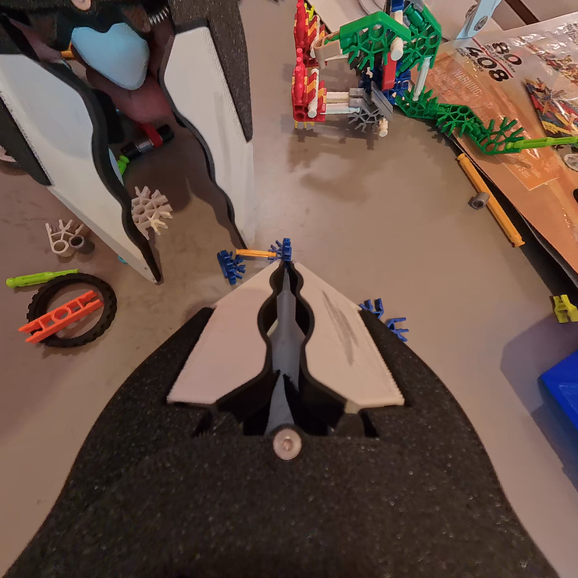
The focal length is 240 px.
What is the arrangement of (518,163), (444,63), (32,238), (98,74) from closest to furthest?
1. (98,74)
2. (32,238)
3. (518,163)
4. (444,63)

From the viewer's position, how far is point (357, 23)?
126mm

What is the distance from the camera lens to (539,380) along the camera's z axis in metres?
0.16

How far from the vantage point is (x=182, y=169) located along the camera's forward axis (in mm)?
180

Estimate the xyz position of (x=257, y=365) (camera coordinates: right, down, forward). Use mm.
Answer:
(-10, 23, 73)

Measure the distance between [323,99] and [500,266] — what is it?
0.583 feet

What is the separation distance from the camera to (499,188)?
18.4cm

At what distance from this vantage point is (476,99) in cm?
19.9

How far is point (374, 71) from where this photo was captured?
171 millimetres

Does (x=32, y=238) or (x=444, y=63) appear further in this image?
(x=444, y=63)

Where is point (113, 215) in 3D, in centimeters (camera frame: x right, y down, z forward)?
(-8.5, -3.6, 11.8)

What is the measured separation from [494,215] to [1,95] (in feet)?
0.93

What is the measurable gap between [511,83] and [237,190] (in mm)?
268

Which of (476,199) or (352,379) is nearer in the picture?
(352,379)

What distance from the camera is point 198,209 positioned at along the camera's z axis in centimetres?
17.3

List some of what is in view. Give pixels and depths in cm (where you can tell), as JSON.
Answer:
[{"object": "built model", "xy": [369, 72]}, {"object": "blue box", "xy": [563, 394]}, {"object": "short orange rod", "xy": [255, 253], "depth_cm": 16.1}, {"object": "long yellow rod", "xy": [491, 203], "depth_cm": 18.9}, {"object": "small blue connector", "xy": [284, 248], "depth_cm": 15.9}, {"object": "printed bag", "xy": [500, 103], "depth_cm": 19.9}]

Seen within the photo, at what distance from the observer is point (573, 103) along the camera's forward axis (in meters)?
0.22

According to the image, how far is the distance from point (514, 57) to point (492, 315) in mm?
251
